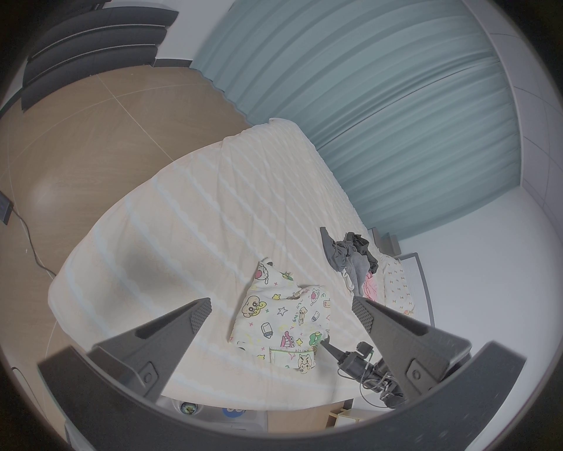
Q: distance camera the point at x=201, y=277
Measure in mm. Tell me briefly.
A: The z-distance from the camera to the point at x=201, y=277 is 258mm.
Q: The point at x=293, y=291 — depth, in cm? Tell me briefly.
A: The range from the camera to the point at x=293, y=291 is 36.2cm.
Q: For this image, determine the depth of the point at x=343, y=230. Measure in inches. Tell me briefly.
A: From the lens, the point at x=343, y=230 is about 35.5in away.
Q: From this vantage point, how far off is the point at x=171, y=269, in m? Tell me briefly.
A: The depth of the point at x=171, y=269 is 0.223m.
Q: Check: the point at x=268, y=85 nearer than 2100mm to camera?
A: yes
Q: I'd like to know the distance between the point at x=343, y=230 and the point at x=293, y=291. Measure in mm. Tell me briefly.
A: Between the point at x=343, y=230 and the point at x=293, y=291, the distance is 660mm.
